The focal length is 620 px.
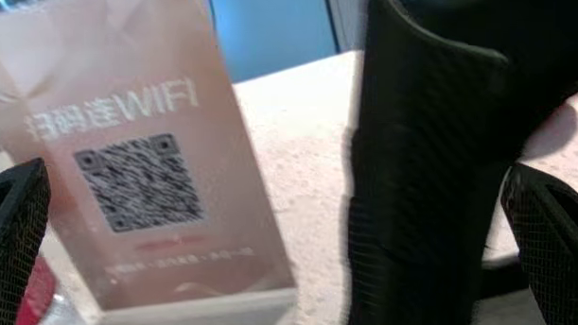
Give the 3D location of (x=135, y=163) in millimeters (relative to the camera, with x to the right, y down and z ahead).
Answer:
(-63, 0, 245)

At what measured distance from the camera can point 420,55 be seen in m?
0.07

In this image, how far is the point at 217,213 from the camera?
0.846 ft

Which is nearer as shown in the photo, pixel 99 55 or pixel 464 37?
pixel 464 37

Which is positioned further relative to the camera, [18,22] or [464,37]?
[18,22]

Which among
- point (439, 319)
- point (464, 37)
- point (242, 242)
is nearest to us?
point (464, 37)

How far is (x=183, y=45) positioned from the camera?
8.55 inches

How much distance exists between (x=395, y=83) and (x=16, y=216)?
0.07 meters

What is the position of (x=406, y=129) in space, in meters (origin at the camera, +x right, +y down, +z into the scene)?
(0.014, -0.004, 0.077)

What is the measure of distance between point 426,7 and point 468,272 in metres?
0.04

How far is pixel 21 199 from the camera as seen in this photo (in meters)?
0.11

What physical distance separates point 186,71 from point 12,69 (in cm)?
6.6

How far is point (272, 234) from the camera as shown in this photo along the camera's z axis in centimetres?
26.4

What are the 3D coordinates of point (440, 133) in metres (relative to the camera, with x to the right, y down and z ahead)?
(0.018, -0.003, 0.075)

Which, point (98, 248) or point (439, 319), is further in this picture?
point (98, 248)

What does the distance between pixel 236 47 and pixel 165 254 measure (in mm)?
1482

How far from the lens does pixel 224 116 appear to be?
0.764 feet

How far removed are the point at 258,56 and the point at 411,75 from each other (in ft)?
5.47

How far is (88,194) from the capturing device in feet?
0.83

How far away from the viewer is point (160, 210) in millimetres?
258

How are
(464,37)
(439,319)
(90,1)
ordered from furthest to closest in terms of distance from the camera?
(90,1) > (439,319) > (464,37)

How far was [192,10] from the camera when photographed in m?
0.21
